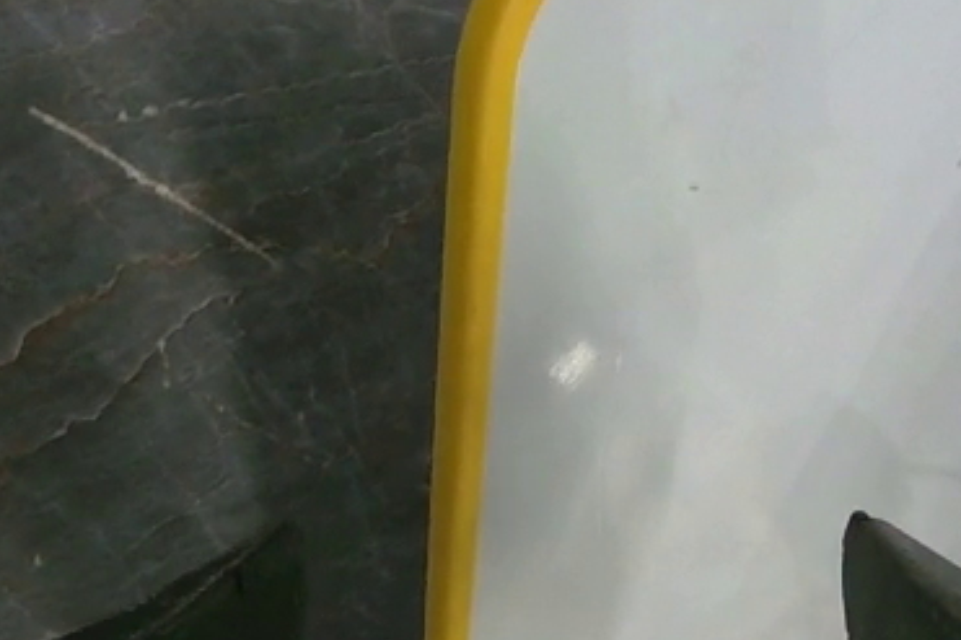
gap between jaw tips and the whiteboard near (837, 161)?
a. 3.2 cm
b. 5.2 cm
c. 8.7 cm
c.
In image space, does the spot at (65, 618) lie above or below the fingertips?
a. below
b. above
a.
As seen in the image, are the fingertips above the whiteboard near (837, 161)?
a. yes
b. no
b.
